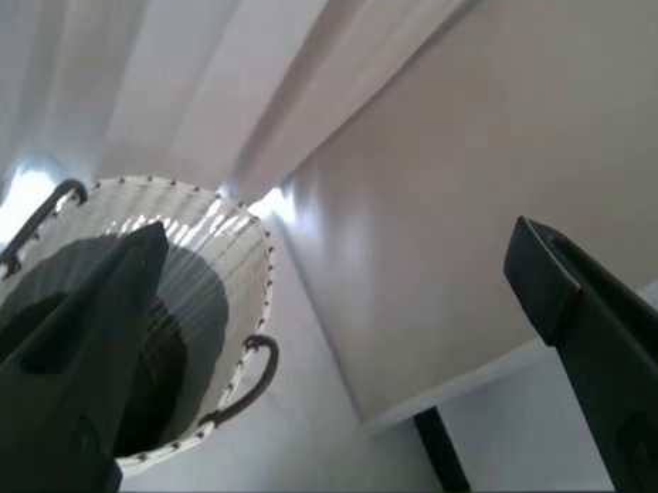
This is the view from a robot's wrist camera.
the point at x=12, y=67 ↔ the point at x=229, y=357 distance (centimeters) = 59.4
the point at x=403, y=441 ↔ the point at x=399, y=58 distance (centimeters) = 104.7
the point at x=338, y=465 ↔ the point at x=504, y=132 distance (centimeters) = 89.8
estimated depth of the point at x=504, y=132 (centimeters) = 106.9
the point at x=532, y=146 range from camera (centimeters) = 102.6
